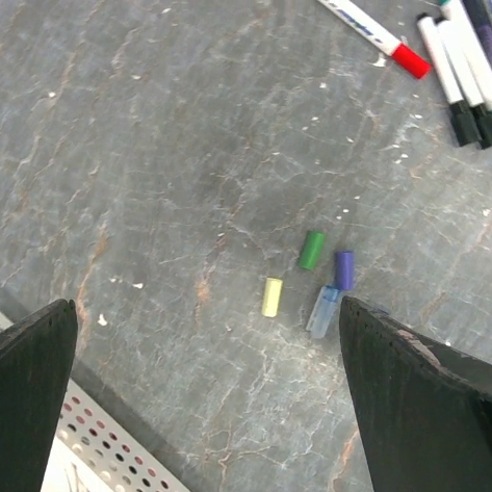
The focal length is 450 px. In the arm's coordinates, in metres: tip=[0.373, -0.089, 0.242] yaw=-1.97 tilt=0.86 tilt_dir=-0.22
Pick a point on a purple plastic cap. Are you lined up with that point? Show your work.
Purple plastic cap: pixel (343, 269)
Going straight down, the gripper lands at: (267, 263)
Offset right in the picture ~ 0.061 m
Offset up in the picture ~ -0.005 m
Picture right, in the arm's axes = (cos(yaw), sin(yaw)) = (cos(-1.97), sin(-1.97)) = (-0.389, -0.921)
Picture up, in the arm's axes = (-sin(yaw), cos(yaw)) = (0.921, -0.389)
Move = offset right * picture right + offset up * picture up = 0.061 * (-0.389, -0.921) + (-0.005) * (0.921, -0.389) = (-0.028, -0.054) m
New position = tip + move = (0.373, -0.089) + (-0.028, -0.054) = (0.345, -0.143) m
Length of the move = sqrt((-0.028)**2 + (-0.054)**2) = 0.061 m
Lined up (within 0.02 m)? 0.061 >= 0.02, so no
